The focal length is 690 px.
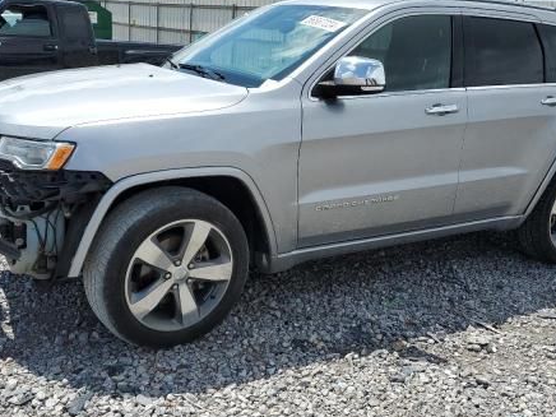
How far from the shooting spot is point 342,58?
3.75 m

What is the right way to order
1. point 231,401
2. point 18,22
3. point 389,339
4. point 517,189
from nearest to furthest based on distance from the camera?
point 231,401, point 389,339, point 517,189, point 18,22

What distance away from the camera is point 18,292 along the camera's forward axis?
414 centimetres

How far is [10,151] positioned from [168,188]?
75cm

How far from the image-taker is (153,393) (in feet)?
10.6

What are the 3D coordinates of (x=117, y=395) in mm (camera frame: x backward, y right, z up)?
(-3204, -741, -870)

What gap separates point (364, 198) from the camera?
3.97 metres

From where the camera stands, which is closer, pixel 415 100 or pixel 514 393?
pixel 514 393

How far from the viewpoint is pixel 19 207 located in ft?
10.8

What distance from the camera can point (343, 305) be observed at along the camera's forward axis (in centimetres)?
426

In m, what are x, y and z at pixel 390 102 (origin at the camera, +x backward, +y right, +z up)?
(-3.96, 0.66, 0.62)

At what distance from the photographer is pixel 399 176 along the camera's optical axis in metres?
4.07

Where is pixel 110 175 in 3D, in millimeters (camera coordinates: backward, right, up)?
(-3198, -775, 153)

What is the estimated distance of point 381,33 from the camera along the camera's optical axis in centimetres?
401

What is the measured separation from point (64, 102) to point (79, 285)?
52.9 inches

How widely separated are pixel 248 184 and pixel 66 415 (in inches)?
54.8

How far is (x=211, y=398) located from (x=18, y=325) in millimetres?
1244

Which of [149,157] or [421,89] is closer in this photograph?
[149,157]

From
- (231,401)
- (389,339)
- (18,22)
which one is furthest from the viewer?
(18,22)

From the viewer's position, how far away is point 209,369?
3.48 meters

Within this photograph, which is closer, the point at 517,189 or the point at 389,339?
the point at 389,339

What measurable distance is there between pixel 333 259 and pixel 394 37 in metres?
1.66

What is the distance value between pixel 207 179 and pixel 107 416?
1.28 m
